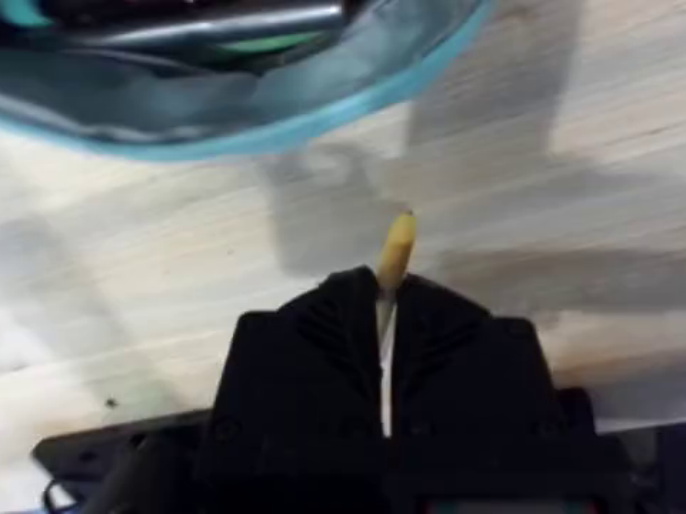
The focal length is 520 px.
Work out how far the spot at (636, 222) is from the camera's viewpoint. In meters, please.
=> about 0.229 meters
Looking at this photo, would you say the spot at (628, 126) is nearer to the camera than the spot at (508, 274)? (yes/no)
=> yes
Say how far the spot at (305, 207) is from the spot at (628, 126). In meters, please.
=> about 0.148 meters
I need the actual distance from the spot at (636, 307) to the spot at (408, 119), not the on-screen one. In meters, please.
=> about 0.149 meters
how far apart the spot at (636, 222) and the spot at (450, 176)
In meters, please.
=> about 0.088 meters
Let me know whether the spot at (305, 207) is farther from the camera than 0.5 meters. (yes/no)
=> no
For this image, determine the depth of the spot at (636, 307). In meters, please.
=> about 0.252 meters
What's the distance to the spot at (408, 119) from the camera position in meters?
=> about 0.224 meters
